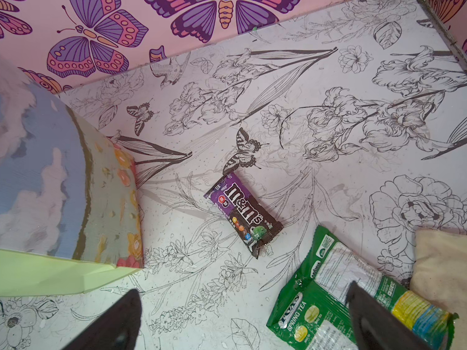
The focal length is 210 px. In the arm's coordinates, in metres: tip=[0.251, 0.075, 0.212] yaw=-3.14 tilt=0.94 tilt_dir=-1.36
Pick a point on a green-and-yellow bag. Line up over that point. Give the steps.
Green-and-yellow bag: at (331, 271)
Going straight down, the gripper lands at: (285, 294)
Gap right in the picture ≈ 0.057 m
Gap up in the picture ≈ 0.024 m
Picture right, in the arm's axes = (cos(yaw), sin(yaw)) = (cos(-3.14), sin(-3.14)) = (-1.000, -0.002)
Picture up, in the arm's axes = (-sin(yaw), cos(yaw)) = (0.002, -1.000)
Move = gap right · picture right + gap up · picture up = 0.057 · (-1.000, -0.002) + 0.024 · (0.002, -1.000) = (-0.057, -0.024) m
Target = tip + move = (0.251, 0.075) + (-0.057, -0.024) = (0.194, 0.051) m
Length of the move = √((-0.057)² + (-0.024)²) = 0.062 m
Lined up before moving (within 0.02 m)? 0.062 ≥ 0.02, so no
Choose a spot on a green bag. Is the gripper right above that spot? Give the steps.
Green bag: at (333, 295)
Going straight down, the gripper lands at: (285, 294)
Gap right in the picture ≈ 0.055 m
Gap up in the picture ≈ 0.000 m
Picture right, in the arm's axes = (cos(yaw), sin(yaw)) = (cos(-3.14), sin(-3.14)) = (-1.000, -0.002)
Picture up, in the arm's axes = (-sin(yaw), cos(yaw)) = (0.002, -1.000)
Move = gap right · picture right + gap up · picture up = 0.055 · (-1.000, -0.002) + 0.000 · (0.002, -1.000) = (-0.055, 0.000) m
Target = tip + move = (0.251, 0.075) + (-0.055, 0.000) = (0.196, 0.075) m
Length of the move = √((-0.055)² + 0.000²) = 0.055 m
Lined up (within 0.02 m)? 0.055 ≥ 0.02, so no
